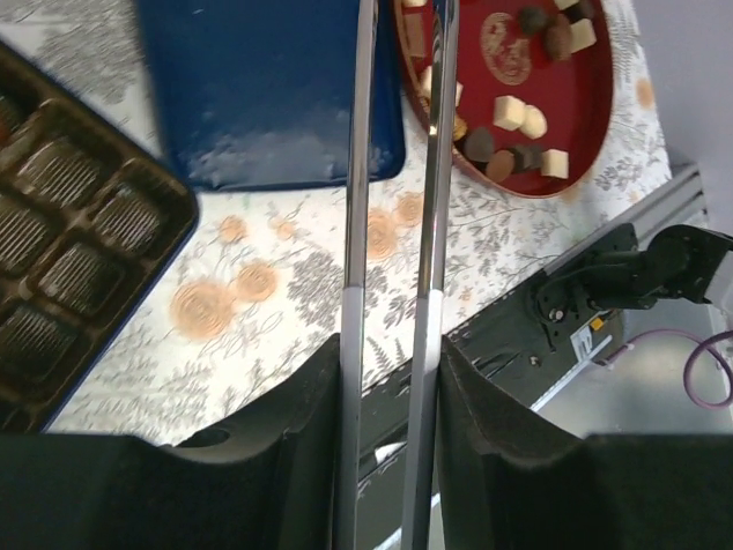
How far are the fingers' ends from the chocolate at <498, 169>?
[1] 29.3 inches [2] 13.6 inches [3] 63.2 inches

2

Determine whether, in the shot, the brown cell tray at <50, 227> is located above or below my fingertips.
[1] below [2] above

2

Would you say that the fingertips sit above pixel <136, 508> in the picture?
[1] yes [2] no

1

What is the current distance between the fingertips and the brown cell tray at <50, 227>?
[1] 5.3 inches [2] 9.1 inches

2

